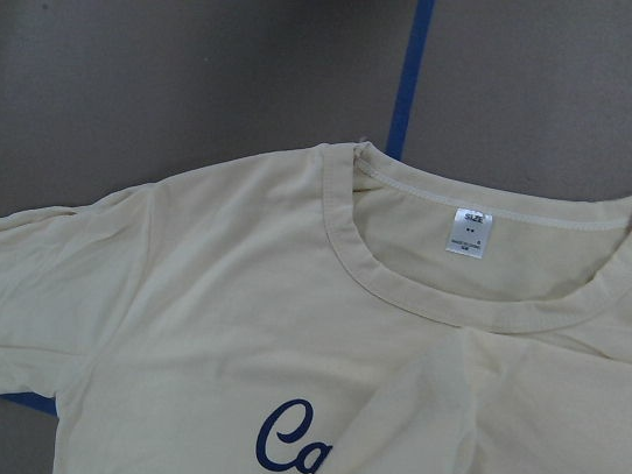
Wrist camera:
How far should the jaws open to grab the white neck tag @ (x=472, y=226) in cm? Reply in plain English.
2.0 centimeters wide.
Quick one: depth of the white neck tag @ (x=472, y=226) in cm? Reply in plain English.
Around 31.4 centimeters.
